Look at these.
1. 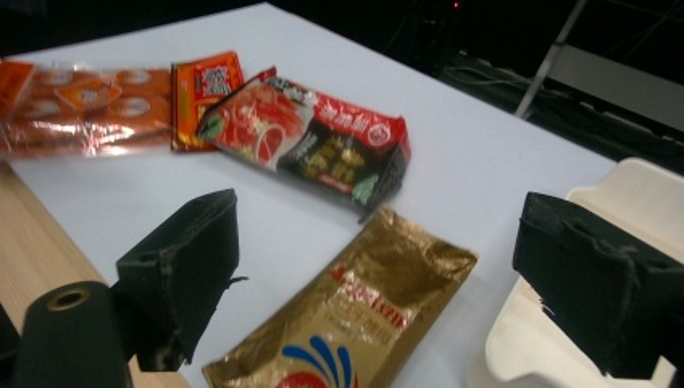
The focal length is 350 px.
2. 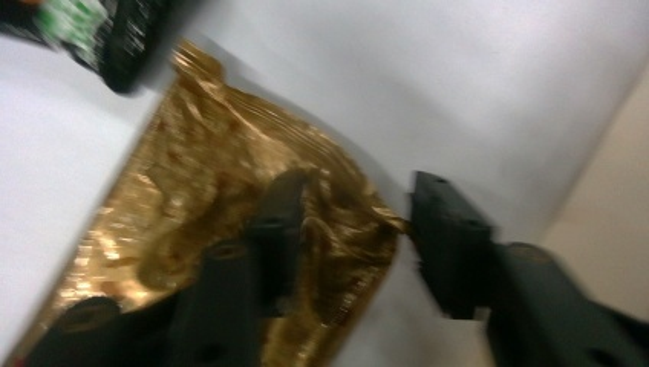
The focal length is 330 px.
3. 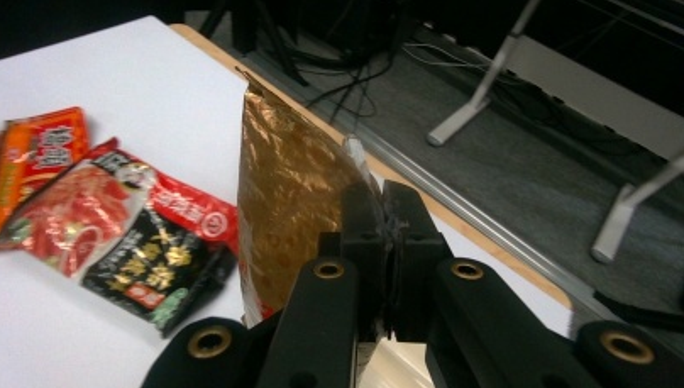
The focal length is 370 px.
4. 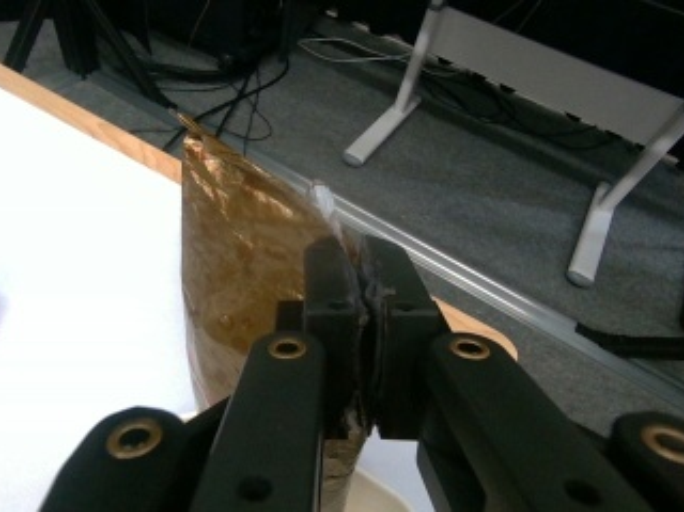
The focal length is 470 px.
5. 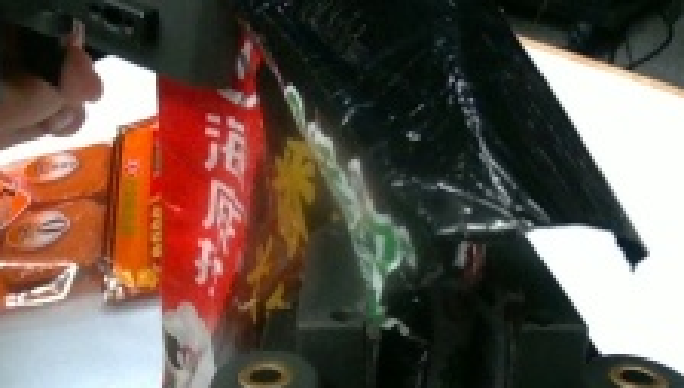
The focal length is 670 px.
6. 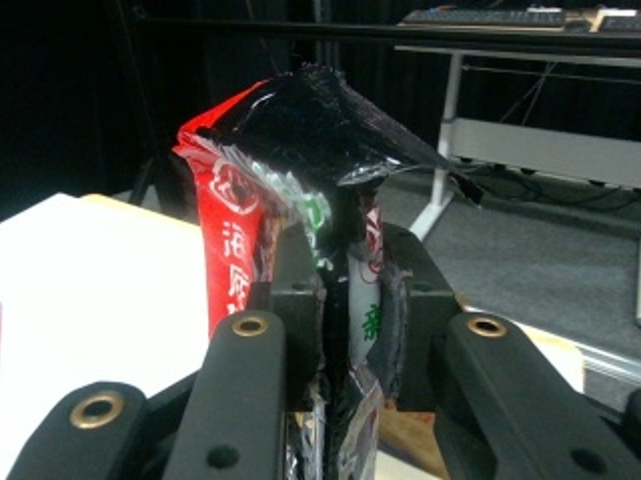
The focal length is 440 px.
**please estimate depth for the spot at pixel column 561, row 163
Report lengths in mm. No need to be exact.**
It's 1555 mm away.

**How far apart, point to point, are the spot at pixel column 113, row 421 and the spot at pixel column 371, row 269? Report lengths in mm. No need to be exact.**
Just about 52 mm.

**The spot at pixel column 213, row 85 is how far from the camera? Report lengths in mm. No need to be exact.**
The depth is 1472 mm.

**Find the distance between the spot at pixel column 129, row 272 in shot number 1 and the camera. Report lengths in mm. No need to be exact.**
Maybe 60 mm.

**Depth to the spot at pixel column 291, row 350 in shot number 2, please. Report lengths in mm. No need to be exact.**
91 mm, roughly.

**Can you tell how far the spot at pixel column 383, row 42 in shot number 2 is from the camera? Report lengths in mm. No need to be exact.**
Somewhere near 110 mm.

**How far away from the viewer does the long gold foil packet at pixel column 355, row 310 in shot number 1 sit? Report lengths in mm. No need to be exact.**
Maybe 233 mm.

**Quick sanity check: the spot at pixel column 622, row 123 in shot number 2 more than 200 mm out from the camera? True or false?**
False.

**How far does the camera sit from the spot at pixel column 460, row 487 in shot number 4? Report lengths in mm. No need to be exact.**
66 mm.

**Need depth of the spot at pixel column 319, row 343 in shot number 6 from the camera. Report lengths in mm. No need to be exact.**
Its depth is about 81 mm.

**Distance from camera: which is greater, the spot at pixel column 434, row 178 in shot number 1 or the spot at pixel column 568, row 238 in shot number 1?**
That would be the spot at pixel column 434, row 178 in shot number 1.

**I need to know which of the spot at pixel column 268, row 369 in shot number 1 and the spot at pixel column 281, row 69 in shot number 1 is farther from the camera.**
The spot at pixel column 281, row 69 in shot number 1 is the farther one.

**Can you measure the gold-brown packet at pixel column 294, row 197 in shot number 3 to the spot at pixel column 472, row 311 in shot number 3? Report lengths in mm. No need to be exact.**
I'd say 66 mm.

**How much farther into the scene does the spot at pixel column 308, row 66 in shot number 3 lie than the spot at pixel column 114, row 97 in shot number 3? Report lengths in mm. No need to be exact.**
1237 mm.

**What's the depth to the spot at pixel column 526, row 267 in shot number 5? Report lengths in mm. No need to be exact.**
About 86 mm.

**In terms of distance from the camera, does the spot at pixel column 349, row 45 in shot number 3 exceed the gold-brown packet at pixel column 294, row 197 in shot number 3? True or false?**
True.

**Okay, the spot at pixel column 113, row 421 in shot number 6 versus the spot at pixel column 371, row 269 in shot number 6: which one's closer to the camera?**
That's the spot at pixel column 113, row 421 in shot number 6.

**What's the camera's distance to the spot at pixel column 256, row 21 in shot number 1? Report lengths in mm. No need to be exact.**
It's roughly 624 mm from the lens.

